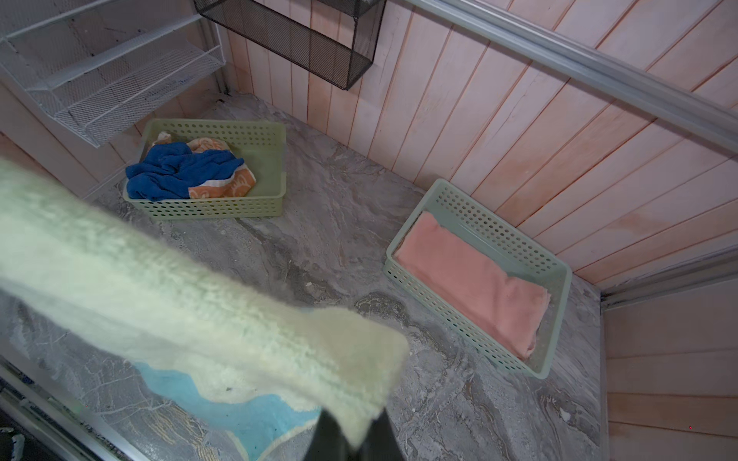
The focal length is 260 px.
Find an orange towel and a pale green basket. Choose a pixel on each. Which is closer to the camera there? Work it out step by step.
Orange towel: at (223, 185), depth ≈ 53.3 cm
Pale green basket: at (499, 235), depth ≈ 62.1 cm
Comparison: 53.3 < 62.1
Closer: orange towel
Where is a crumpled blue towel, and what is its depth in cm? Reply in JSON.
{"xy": [180, 169], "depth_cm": 51.2}
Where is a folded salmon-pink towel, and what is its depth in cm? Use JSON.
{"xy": [475, 279], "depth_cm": 58.2}
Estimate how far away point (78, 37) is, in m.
0.403
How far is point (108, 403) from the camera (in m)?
0.405
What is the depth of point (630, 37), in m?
0.360
